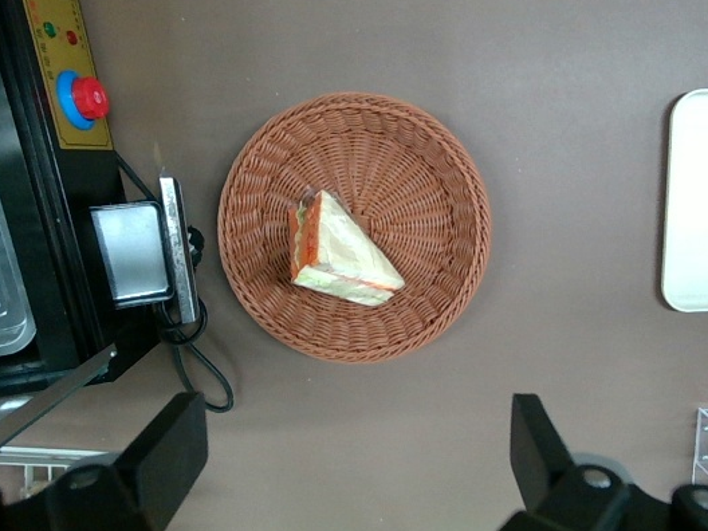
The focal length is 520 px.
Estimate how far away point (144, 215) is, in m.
0.55
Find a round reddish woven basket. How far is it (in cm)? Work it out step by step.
Pixel: (373, 149)
Opposite edges: (219, 227), (490, 227)
Span in the image = 490 − 219 = 271 px
Physical span ≈ 28.9 cm
Depth = focal length × physical span ÷ span in the image = 520 × 28.9 ÷ 271 = 55.5 cm
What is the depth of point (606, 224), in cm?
62.1
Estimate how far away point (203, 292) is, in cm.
61.7
